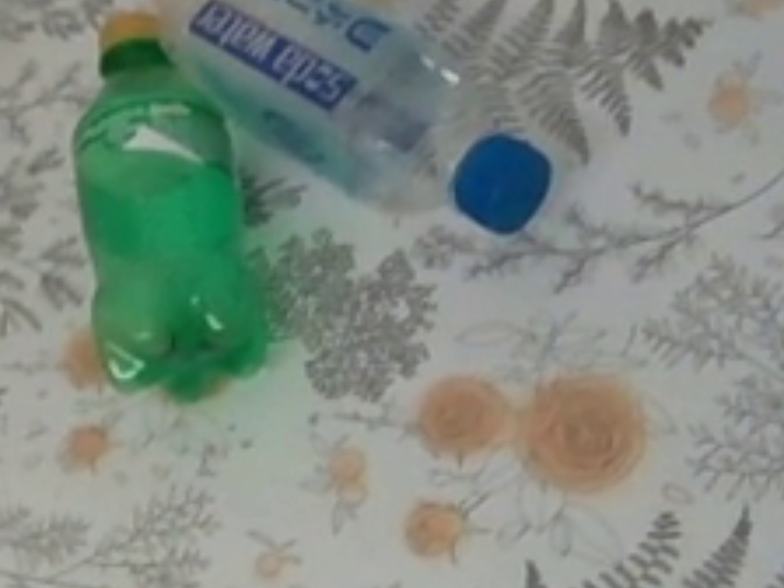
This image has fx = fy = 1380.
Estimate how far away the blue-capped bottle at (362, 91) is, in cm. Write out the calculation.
Real size ~ 5.9 cm
Endpoints: (316, 167), (402, 26)
Size in the image = sqrt((402 - 316)**2 + (167 - 26)**2) = 165 px
Distance from the camera = focal length * real size / size in the image = 1380 * 5.9 / 165 = 49.3 cm
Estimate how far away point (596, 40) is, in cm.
51.7
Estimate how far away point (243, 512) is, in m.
0.479
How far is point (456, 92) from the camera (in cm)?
48.2
